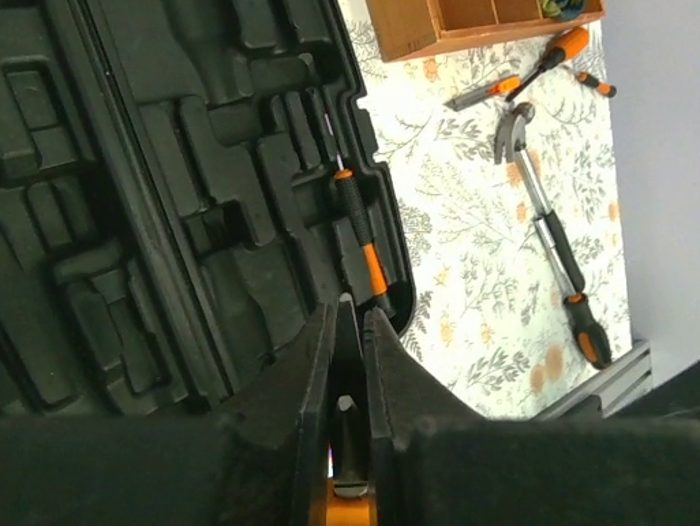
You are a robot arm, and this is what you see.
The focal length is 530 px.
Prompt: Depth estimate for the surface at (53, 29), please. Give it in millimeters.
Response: Approx. 200 millimeters.

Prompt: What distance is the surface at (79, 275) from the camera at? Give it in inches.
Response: Approx. 8.4 inches.

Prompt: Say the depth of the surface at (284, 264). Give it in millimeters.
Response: Approx. 289 millimeters.

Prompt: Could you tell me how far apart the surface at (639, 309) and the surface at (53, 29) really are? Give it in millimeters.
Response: Approx. 788 millimeters.

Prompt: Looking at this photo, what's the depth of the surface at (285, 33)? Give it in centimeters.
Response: Approx. 28.9 centimeters.

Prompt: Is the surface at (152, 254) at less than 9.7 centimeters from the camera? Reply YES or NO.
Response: NO.

